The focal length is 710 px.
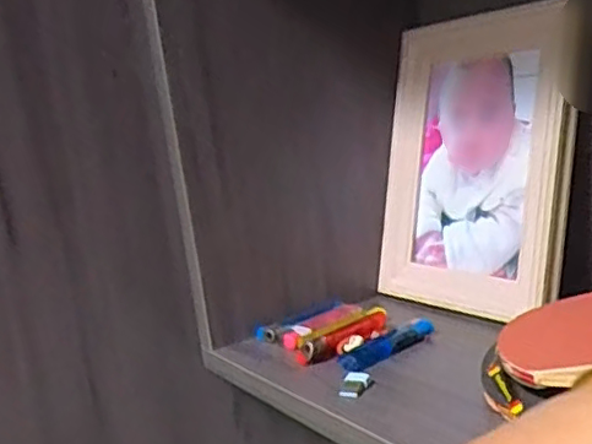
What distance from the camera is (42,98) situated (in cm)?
49.5

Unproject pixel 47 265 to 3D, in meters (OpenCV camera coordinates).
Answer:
(-0.168, 0.030, 0.497)

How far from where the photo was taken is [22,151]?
48.6 centimetres

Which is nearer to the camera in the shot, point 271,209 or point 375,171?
point 271,209

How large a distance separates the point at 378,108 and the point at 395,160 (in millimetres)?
47

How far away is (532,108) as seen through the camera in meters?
0.51

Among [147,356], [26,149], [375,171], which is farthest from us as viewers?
[375,171]

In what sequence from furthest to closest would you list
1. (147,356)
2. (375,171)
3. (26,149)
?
(375,171) > (147,356) > (26,149)

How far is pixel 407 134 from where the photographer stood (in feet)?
2.03

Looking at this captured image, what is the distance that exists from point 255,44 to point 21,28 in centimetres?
15.9

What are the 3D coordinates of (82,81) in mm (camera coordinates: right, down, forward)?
(-147, -97, 510)

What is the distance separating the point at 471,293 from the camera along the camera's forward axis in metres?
0.55

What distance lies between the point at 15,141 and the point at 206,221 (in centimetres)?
13.9

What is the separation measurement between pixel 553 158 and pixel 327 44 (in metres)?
0.20

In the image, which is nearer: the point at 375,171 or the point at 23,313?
the point at 23,313

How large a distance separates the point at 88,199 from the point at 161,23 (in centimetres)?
13.3

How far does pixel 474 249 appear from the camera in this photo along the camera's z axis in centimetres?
55.2

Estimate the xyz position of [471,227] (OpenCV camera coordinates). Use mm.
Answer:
(138, 4, 555)

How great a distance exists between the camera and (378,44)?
2.003ft

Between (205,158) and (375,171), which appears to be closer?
(205,158)

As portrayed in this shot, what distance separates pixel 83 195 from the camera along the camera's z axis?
505 millimetres

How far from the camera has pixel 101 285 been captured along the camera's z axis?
0.51m

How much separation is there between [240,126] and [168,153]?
57 mm
